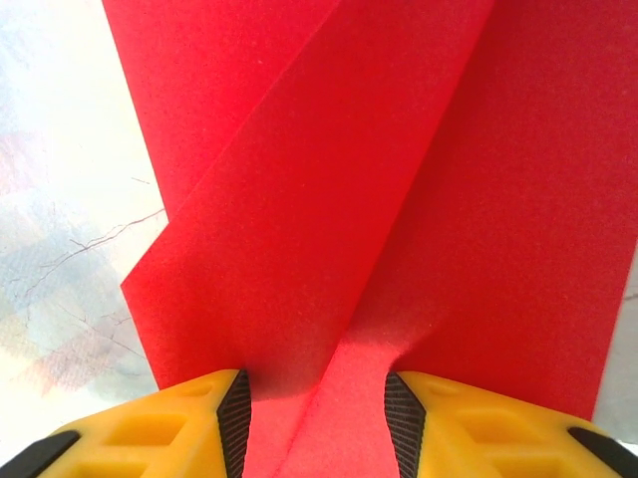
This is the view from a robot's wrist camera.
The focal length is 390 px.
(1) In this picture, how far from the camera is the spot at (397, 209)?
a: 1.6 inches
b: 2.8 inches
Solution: b
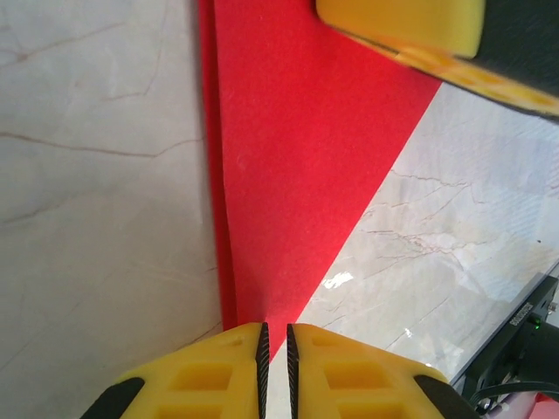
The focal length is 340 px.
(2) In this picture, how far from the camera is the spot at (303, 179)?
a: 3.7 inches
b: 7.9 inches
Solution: a
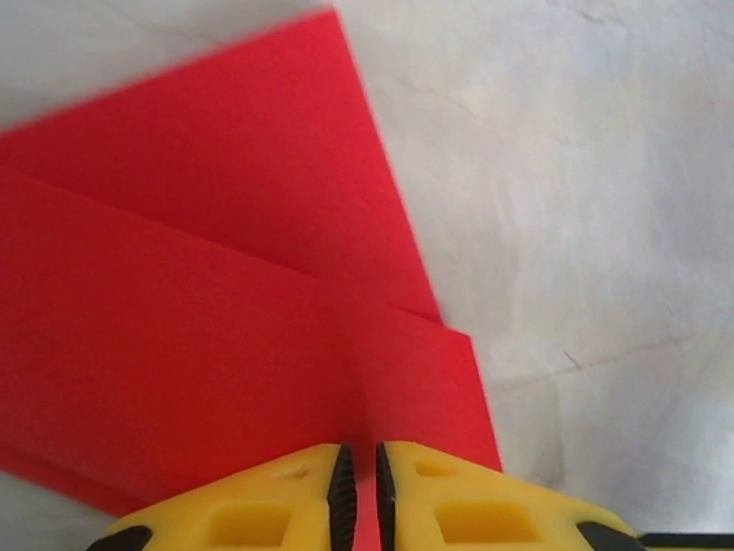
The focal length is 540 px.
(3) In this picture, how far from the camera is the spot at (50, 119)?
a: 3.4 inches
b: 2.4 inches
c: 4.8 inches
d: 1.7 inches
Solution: b
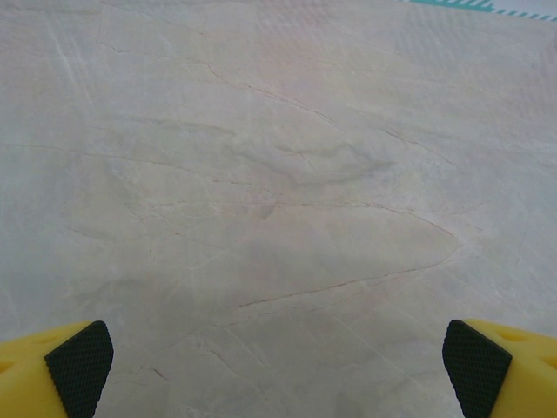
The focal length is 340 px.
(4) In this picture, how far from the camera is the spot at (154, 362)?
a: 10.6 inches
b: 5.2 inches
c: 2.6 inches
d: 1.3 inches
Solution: b
